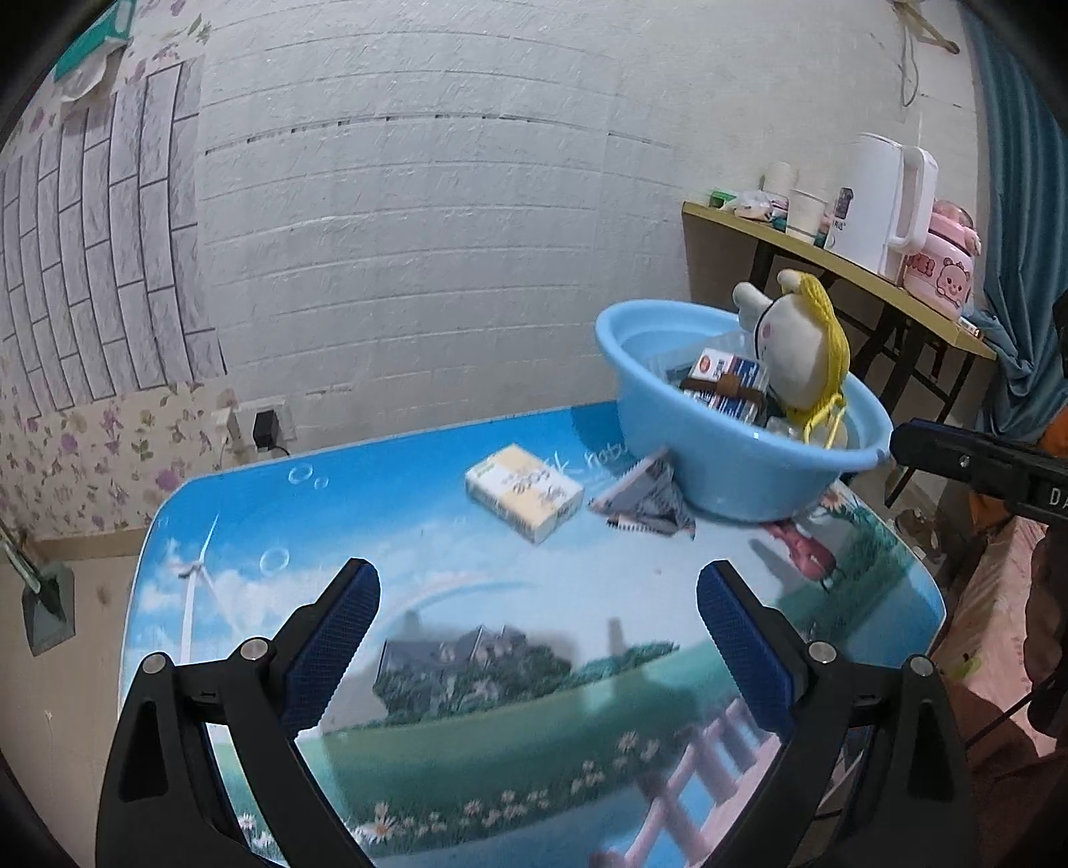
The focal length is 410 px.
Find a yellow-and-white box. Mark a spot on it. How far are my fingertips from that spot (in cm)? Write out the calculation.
Where the fingertips would meet: pixel (535, 552), depth ≈ 13.1 cm
Yellow-and-white box: pixel (524, 491), depth ≈ 24.8 cm
Forward = object depth - fingertip depth = 24.8 - 13.1 = 11.7 cm
Right of the fingertips ≈ -0.6 cm
Down from the fingertips ≈ -0.7 cm
Total distance = √(forward² + right² + down²) = √(11.7² + (-0.6)² + (-0.7)²) = 11.7 cm
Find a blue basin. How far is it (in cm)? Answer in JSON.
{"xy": [728, 461], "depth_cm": 21.9}
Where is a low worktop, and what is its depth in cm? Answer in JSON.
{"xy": [221, 508], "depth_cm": 23.2}
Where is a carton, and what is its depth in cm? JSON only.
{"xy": [721, 368], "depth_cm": 25.1}
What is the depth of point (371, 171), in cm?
48.7
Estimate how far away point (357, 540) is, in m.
0.231
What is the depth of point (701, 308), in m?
0.380
